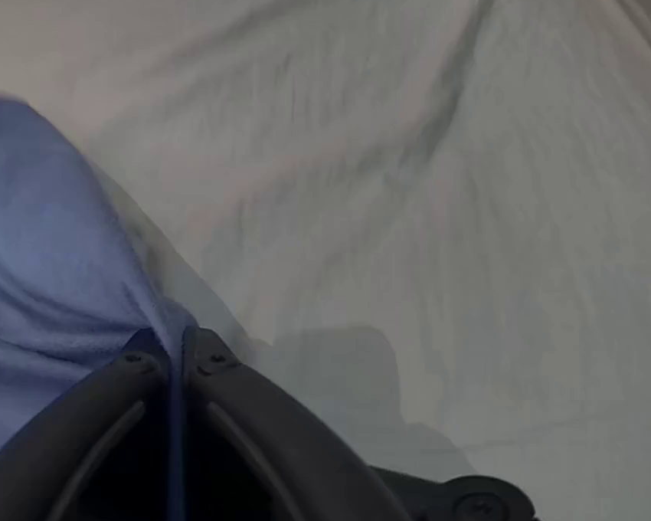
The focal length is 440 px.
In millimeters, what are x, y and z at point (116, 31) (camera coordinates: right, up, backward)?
(-161, 183, -285)

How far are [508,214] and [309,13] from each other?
214 millimetres

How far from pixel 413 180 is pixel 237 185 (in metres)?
0.098

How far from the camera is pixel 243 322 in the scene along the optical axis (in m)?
0.195

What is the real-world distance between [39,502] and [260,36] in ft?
1.030

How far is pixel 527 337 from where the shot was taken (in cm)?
20.5

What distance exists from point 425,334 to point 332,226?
2.76 inches

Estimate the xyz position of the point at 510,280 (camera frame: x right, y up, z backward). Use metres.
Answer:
(0.095, -0.014, -0.218)

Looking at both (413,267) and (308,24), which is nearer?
(413,267)

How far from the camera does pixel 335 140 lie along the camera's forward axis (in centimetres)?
24.8

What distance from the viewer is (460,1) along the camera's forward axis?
0.336 meters

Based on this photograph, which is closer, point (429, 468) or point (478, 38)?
point (429, 468)

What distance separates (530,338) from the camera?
205 millimetres

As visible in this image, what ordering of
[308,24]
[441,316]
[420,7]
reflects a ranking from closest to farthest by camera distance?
[441,316] → [308,24] → [420,7]

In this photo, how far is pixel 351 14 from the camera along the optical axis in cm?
31.2

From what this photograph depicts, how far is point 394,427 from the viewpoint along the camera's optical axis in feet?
0.598

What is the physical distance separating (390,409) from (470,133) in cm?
16.7

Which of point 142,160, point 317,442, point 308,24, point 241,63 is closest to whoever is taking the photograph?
point 317,442

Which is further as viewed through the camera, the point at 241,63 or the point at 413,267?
the point at 241,63

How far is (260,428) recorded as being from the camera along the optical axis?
0.075 m

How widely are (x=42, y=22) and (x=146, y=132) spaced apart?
20.2 cm

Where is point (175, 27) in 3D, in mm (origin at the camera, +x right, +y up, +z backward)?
(-110, 181, -290)

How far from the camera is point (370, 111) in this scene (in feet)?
0.857
